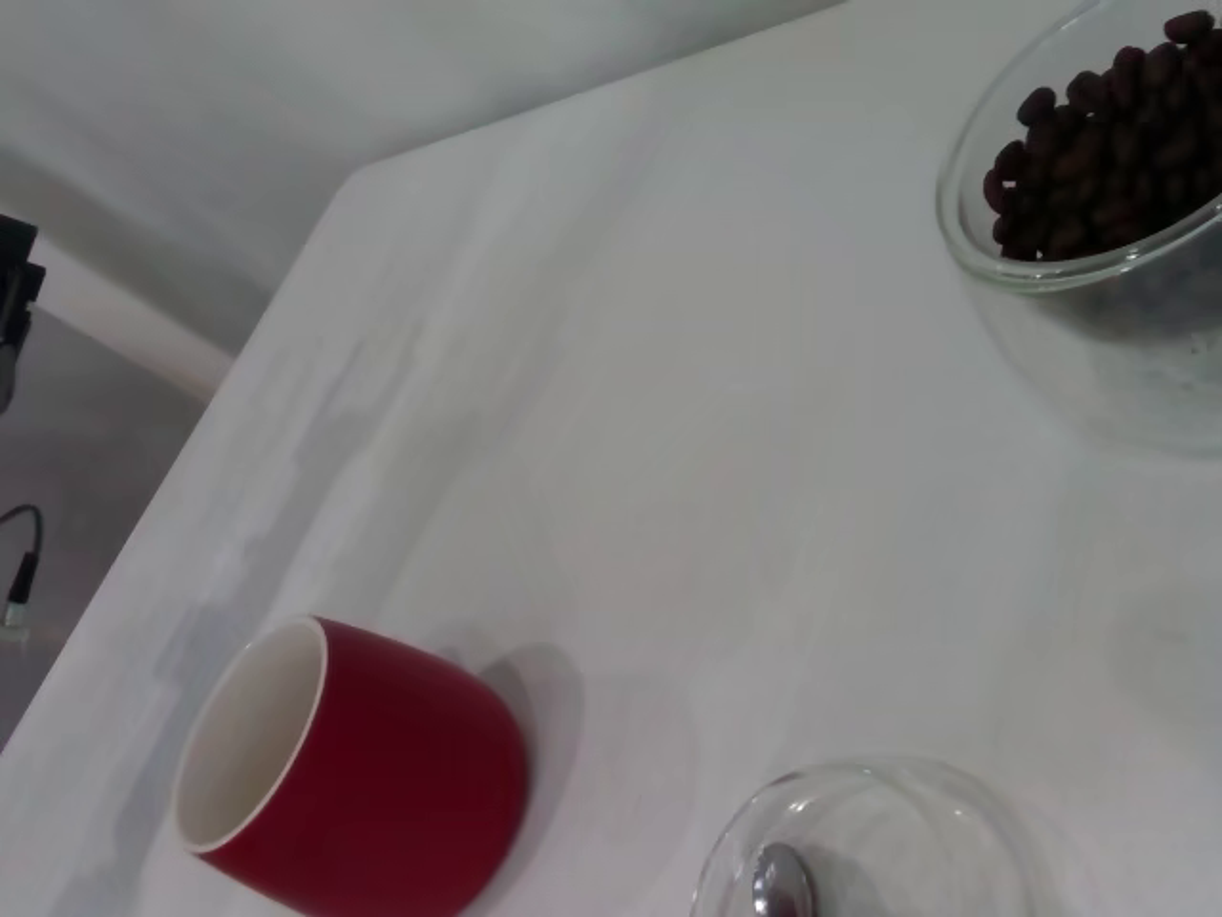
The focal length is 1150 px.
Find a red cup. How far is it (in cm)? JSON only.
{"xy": [350, 782], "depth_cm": 33.7}
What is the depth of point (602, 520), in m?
0.435
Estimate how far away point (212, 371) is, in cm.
165.7
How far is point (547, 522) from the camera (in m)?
0.463
